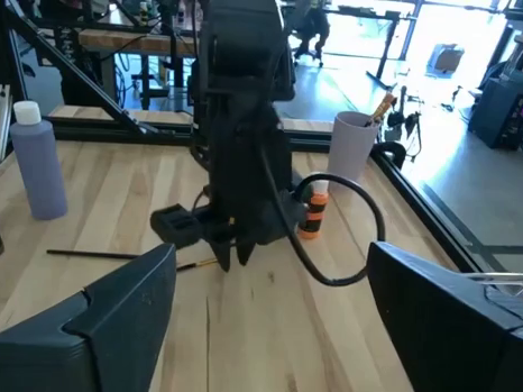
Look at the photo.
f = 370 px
Tip to tip, the purple bottle at pixel (31, 129) measures about 16.6 centimeters.
Width-wise, the purple bottle at pixel (31, 129) comes in at 4.9 centimeters.
In the comparison between the purple bottle at pixel (31, 129) and the orange bottle at pixel (309, 229), the closer to the camera is the purple bottle.
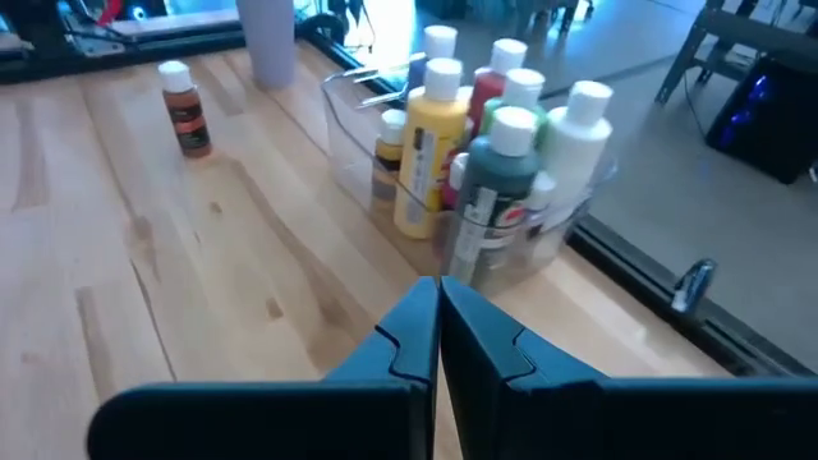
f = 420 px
Tip to tip, the small brown paint bottle at pixel (180, 91) measures about 10.2 centimeters.
Width-wise, the small brown paint bottle at pixel (180, 91) comes in at 3.3 centimeters.
In the comparison between the carried bottle at pixel (436, 107) and the small brown paint bottle at pixel (180, 91), the closer to the camera is the carried bottle.
